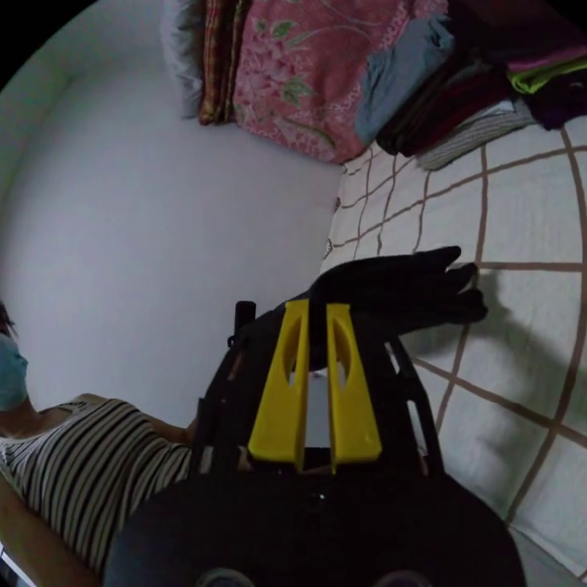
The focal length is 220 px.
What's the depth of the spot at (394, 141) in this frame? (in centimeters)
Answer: 46.3
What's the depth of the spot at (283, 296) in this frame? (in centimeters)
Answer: 111.0
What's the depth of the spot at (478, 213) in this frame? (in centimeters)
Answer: 35.1
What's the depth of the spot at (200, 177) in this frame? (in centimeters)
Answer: 103.4
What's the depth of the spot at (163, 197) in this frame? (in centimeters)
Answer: 99.4
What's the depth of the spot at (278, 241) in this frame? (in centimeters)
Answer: 112.8
